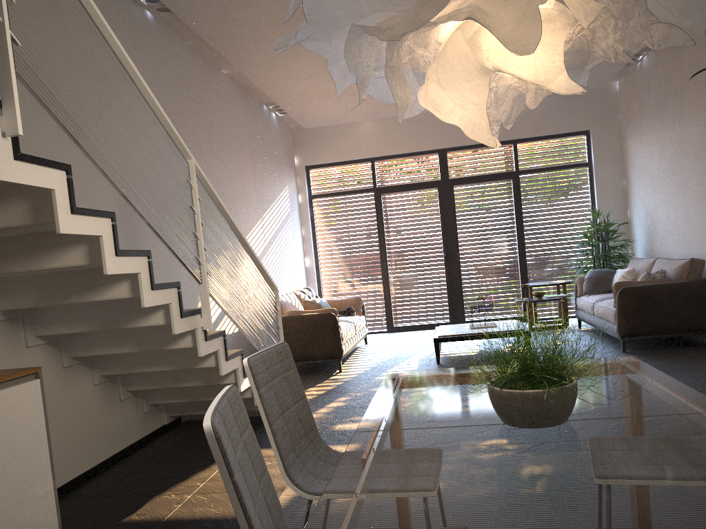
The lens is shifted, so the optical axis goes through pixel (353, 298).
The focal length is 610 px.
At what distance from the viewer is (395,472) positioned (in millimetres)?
1367

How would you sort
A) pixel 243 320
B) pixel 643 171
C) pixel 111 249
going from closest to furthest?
pixel 111 249, pixel 243 320, pixel 643 171

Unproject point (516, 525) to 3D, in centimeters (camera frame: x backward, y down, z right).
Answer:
(-105, 39, 28)

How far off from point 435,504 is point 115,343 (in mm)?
2989

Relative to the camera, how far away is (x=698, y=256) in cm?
689

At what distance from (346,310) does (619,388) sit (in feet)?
21.6

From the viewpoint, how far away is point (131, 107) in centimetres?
290

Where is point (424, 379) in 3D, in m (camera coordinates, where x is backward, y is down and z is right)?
(-2.39, 0.32, 0.28)

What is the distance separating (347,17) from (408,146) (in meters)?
8.61

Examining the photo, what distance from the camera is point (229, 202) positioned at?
22.6ft

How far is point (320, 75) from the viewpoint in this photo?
7114 millimetres

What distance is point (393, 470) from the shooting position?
1.39 metres

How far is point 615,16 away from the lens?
5.02 ft

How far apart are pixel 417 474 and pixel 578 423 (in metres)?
0.52

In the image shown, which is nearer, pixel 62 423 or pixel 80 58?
pixel 80 58

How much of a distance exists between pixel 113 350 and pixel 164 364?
370mm

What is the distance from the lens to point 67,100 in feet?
7.86

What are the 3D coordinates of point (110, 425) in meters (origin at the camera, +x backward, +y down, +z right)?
(-4.16, 0.87, -1.65)

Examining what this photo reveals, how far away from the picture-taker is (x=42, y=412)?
8.50 feet

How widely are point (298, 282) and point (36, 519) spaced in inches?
285

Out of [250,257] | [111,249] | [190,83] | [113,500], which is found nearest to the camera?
[111,249]

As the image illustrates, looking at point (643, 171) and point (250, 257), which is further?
point (643, 171)

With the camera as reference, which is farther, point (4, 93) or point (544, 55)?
point (4, 93)
